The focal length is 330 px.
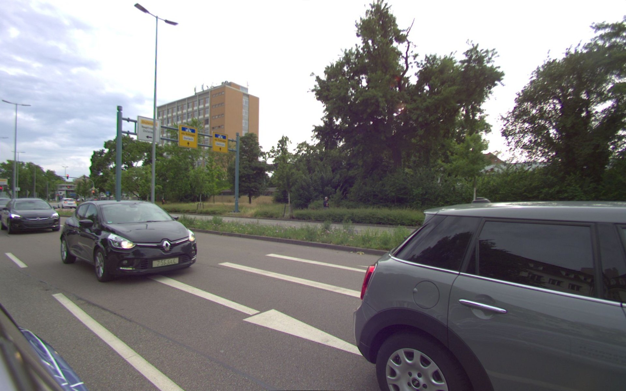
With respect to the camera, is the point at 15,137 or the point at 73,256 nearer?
the point at 73,256

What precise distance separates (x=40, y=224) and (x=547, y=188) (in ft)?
88.7

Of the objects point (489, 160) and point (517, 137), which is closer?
point (489, 160)

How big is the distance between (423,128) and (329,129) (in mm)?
8581

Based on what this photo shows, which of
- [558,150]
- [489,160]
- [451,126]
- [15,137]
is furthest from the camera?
[15,137]

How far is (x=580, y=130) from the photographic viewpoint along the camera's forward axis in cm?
1995

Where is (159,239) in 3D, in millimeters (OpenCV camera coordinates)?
(-2759, 820, 6042)

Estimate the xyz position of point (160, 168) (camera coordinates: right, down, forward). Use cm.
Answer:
(-2532, -426, 5582)

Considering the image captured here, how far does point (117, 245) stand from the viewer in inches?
231

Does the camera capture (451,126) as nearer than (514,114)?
No

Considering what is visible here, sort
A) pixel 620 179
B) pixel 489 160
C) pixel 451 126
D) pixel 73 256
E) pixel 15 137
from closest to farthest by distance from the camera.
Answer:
pixel 73 256, pixel 489 160, pixel 620 179, pixel 451 126, pixel 15 137

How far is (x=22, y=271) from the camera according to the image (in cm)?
674

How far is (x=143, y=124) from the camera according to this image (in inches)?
955

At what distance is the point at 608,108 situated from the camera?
1851 centimetres

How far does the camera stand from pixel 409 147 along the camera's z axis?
28.4 meters

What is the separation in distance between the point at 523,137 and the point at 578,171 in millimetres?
4076

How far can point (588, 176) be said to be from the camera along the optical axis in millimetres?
21050

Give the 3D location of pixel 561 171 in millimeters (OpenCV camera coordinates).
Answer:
(16797, -1452, 21555)

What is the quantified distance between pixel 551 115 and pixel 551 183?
4922 mm

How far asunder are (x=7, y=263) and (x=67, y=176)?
65.0 meters

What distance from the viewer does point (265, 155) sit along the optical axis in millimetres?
50850

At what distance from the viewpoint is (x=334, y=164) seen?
43.7 m

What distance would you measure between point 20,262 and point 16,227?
8.10m
